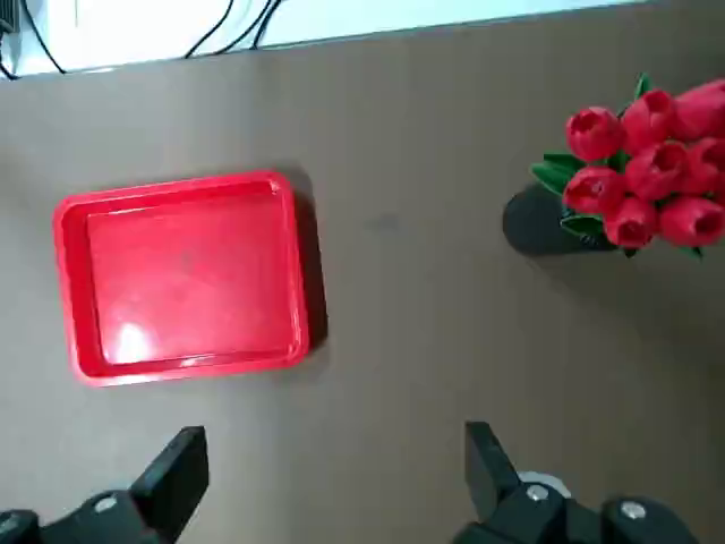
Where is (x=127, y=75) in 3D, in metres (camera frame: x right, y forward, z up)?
(-0.336, 0.617, 0.282)

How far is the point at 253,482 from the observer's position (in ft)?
2.030

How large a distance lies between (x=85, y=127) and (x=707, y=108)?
2.335 ft

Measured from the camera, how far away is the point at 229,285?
24.23 inches

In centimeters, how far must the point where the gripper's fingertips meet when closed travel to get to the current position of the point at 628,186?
26.1

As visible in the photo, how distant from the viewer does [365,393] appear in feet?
2.008

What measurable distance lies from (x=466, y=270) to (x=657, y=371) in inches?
11.69

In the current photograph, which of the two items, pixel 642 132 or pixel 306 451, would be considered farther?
pixel 306 451

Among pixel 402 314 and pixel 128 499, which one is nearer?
pixel 128 499

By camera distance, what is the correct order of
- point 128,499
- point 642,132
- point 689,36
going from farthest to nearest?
point 689,36, point 642,132, point 128,499

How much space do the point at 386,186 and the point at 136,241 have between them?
362 mm

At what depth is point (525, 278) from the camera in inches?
23.70

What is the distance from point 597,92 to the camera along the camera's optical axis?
59.5cm

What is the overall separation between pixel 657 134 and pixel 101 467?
76.0 cm

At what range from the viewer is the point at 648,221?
11.27 inches

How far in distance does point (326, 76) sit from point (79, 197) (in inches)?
14.78

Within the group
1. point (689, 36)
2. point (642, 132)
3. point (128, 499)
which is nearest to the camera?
point (128, 499)

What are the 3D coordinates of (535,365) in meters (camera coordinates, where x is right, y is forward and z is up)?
(0.236, 0.603, -0.126)

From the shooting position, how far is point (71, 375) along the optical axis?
626 millimetres

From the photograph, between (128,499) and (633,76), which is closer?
(128,499)

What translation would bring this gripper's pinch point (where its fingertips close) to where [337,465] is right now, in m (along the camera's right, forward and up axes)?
(-0.029, 0.459, -0.214)

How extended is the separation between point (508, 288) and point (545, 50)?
330 millimetres

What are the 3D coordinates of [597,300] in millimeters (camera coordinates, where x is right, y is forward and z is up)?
(320, 599, -37)

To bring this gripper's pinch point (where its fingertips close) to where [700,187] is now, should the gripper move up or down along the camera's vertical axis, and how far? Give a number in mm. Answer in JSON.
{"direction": "up", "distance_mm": 110}

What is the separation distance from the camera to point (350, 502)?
614 mm

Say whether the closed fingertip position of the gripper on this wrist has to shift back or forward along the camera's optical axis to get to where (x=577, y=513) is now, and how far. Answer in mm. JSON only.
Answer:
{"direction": "back", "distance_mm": 60}

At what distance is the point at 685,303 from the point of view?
59.5cm
